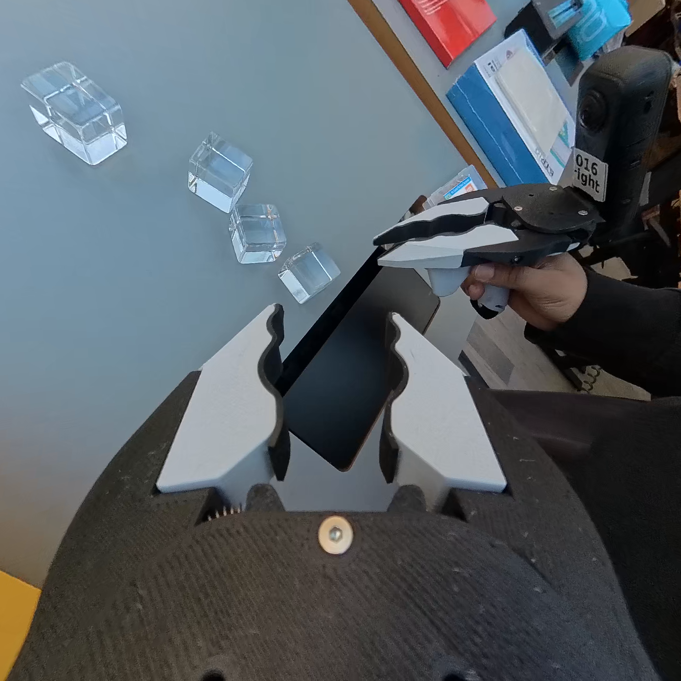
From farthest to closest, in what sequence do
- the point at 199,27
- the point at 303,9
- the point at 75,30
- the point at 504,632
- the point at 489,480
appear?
the point at 303,9, the point at 199,27, the point at 75,30, the point at 489,480, the point at 504,632

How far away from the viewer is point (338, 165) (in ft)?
1.150

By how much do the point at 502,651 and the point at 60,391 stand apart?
256mm

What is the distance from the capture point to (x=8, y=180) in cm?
19.8

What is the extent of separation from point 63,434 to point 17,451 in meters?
0.021

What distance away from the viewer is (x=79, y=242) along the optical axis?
0.210 m

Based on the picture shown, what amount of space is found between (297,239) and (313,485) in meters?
0.241

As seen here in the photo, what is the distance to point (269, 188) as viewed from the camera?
11.70 inches

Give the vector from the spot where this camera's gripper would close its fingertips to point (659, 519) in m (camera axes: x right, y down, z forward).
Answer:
(0.201, 0.127, 0.027)

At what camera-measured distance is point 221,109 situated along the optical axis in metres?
0.289

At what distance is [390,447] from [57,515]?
0.230 meters

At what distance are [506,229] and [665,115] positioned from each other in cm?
449.8

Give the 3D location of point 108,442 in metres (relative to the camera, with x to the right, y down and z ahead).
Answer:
(-0.159, 0.069, 0.195)

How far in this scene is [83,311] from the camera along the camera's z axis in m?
0.203

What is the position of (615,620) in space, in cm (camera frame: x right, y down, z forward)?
(4.3, 4.3, 4.4)

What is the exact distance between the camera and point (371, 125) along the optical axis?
0.394 meters

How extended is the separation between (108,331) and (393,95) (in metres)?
0.495

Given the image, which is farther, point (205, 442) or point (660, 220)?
point (660, 220)

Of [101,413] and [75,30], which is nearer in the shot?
[101,413]

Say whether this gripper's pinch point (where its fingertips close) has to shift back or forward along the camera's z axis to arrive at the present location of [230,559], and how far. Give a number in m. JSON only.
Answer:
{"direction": "back", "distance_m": 0.105}

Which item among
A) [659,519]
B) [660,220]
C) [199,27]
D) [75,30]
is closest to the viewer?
[659,519]

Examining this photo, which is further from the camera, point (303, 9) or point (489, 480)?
point (303, 9)

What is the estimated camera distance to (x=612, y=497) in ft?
0.666

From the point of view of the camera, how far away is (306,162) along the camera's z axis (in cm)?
32.8

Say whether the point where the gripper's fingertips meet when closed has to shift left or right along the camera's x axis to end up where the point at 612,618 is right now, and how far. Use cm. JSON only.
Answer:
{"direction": "right", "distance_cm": 4.2}

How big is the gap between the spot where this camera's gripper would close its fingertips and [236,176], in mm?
176

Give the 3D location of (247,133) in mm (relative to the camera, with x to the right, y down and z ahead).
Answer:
(-97, -215, 297)
